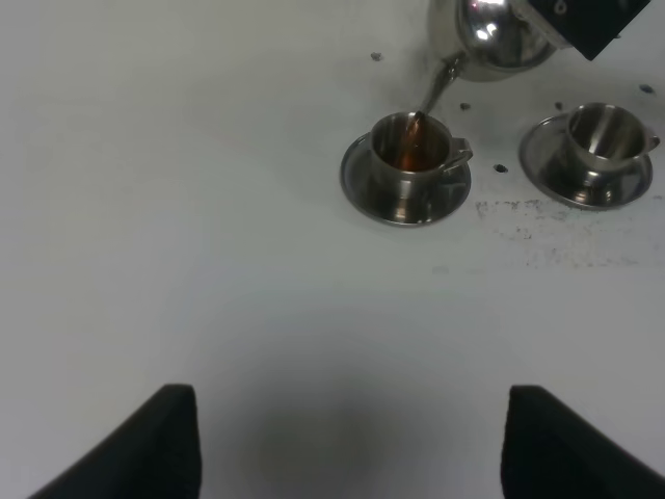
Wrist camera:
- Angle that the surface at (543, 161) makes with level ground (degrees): 30
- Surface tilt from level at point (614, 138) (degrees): 59
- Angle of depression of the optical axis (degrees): 55
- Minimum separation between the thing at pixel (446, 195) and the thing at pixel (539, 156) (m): 0.041
